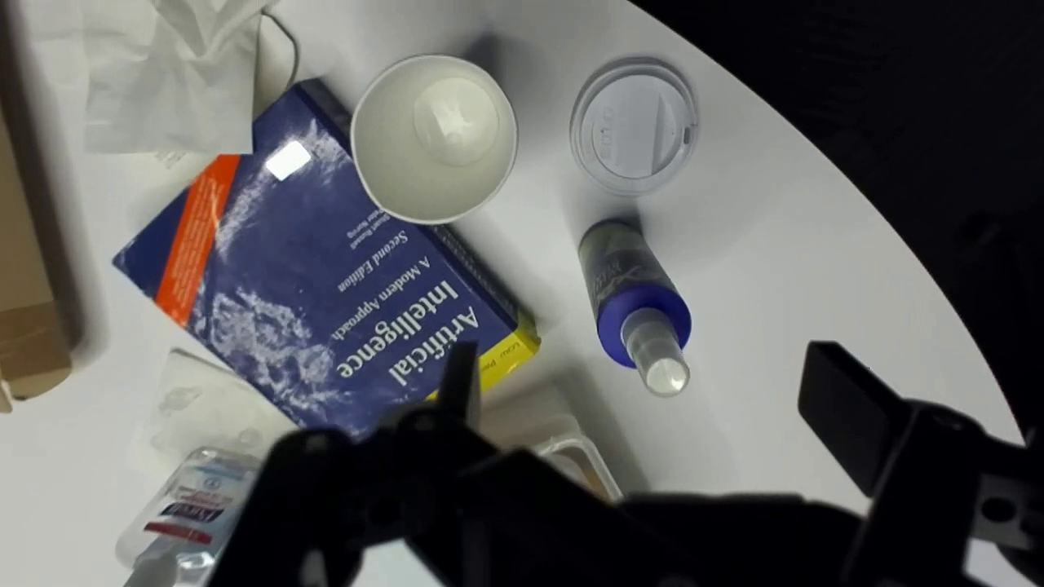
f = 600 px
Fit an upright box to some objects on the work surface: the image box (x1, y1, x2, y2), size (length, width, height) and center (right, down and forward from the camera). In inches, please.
1. blue spray bottle: [579, 220, 692, 396]; [1.7, 1.4, 7.7]; [2.4, -0.3, 13.8] in
2. white plastic cup lid: [570, 58, 698, 196]; [3.2, 3.2, 0.9]; [2.9, -4.4, 15.7] in

